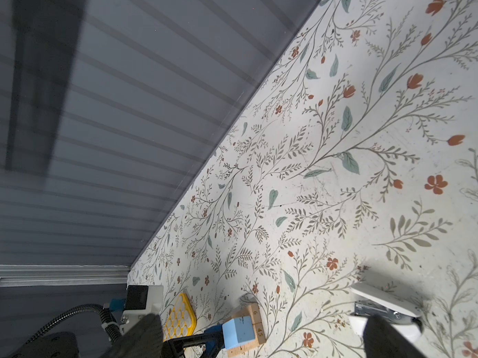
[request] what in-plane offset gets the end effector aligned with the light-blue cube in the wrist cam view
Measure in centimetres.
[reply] Pointing the fingers straight at the light-blue cube calls for a shift of 3.2 centimetres to the left and 20.1 centimetres down.
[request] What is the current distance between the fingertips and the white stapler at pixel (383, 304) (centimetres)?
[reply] The distance separating the white stapler at pixel (383, 304) from the fingertips is 15.4 centimetres.
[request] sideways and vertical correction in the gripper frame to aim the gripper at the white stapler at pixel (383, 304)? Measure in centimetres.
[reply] To center the white stapler at pixel (383, 304) on the tool axis, the gripper moves 10.6 centimetres to the right and 8.2 centimetres down.
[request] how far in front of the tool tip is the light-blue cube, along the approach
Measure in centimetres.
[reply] The approach-axis offset between the TCP and the light-blue cube is 13.8 centimetres.
